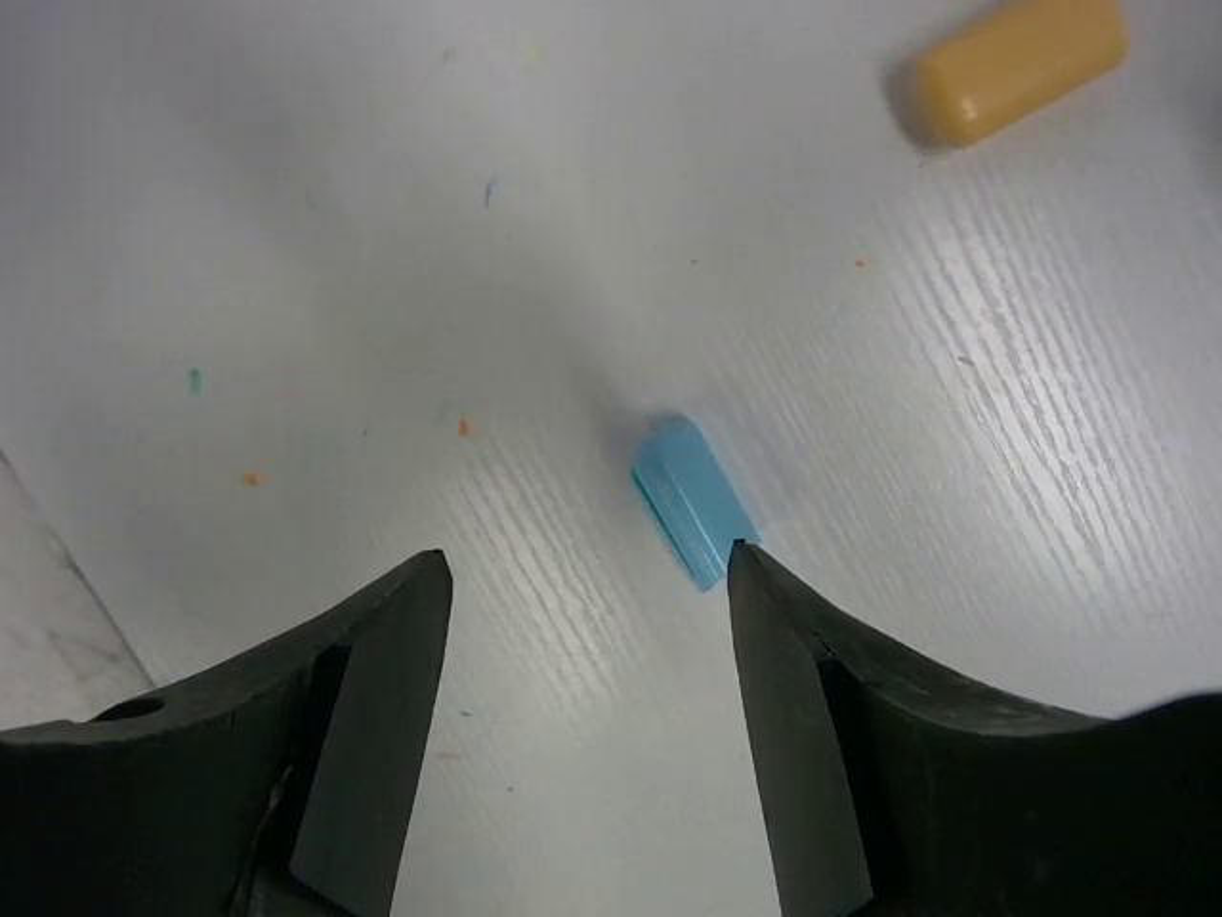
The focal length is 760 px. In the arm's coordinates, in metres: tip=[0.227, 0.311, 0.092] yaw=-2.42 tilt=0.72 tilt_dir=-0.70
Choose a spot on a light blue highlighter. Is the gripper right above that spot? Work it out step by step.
Light blue highlighter: at (690, 495)
Where the gripper would land: (627, 494)
Offset right in the image ≈ 0.019 m
Offset up in the image ≈ 0.003 m
Image right, in the arm's axes = (cos(yaw), sin(yaw)) = (cos(-2.42), sin(-2.42)) = (-0.751, -0.661)
Image up, in the arm's axes = (-sin(yaw), cos(yaw)) = (0.661, -0.751)
Move = offset right * image right + offset up * image up = 0.019 * (-0.751, -0.661) + 0.003 * (0.661, -0.751) = (-0.012, -0.015) m
Goal = tip + move = (0.227, 0.311) + (-0.012, -0.015) = (0.215, 0.296) m
Length of the move = sqrt((-0.012)^2 + (-0.015)^2) = 0.019 m
Lined up (within 0.02 m)? 0.019 < 0.02, so yes
